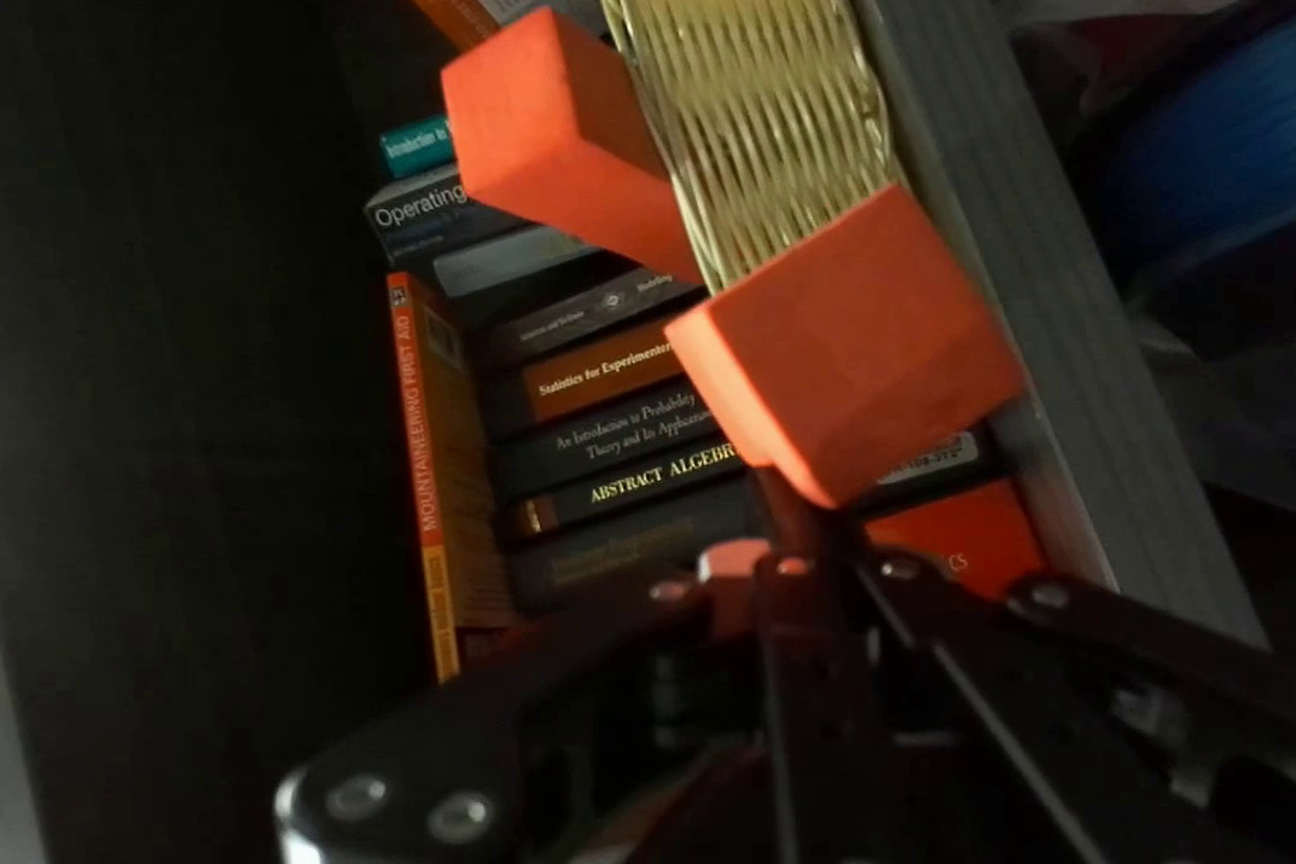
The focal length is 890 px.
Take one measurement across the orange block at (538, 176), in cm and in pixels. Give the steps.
Physical size ≈ 5.0 cm
Opposite edges: (478, 200), (649, 133)
Size in pixels = √((649 − 478)² + (200 − 133)²) = 184 px
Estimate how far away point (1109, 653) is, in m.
0.11
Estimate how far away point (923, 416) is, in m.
0.15
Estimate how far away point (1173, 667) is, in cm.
10.5
